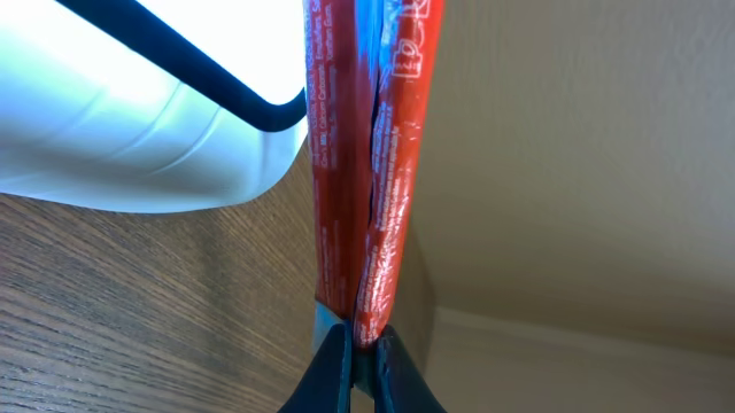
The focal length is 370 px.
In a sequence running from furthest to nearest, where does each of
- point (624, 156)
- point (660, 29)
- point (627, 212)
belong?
point (627, 212)
point (624, 156)
point (660, 29)

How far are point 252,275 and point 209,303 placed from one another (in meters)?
0.031

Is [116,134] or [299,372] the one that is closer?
[116,134]

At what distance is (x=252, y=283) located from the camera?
194 millimetres

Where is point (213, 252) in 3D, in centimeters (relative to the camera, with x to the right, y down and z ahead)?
(-6.7, 2.1, 16.6)

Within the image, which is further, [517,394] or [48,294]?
[517,394]

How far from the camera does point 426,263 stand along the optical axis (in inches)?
23.82

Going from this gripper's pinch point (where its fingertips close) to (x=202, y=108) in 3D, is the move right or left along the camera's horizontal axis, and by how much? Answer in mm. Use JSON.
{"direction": "left", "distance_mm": 32}

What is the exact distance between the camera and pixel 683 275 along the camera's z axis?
0.424m

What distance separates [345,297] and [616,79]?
265 millimetres

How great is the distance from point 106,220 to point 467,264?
51.1 cm

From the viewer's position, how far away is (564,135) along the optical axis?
1.007 ft

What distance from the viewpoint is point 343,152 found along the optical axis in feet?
0.253

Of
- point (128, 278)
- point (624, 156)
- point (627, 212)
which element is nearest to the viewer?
point (128, 278)

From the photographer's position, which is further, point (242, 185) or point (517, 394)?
point (517, 394)

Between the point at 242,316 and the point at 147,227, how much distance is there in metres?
0.076

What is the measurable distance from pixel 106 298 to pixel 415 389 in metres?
0.111

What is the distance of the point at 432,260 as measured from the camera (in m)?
0.589

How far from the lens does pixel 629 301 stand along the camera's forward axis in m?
0.512

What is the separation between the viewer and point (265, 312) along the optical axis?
20.8cm

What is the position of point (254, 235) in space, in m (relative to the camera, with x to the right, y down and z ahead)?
(-0.056, 0.016, 0.192)

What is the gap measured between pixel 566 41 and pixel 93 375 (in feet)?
0.985

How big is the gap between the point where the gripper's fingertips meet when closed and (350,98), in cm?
6.0

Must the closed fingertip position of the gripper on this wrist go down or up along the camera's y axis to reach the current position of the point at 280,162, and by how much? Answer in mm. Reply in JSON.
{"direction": "up", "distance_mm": 47}

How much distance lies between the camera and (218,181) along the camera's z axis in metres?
0.093

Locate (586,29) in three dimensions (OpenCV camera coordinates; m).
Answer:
(0.140, -0.111, 0.232)

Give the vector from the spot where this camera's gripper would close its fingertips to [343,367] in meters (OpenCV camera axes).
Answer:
(-0.004, -0.005, -0.025)
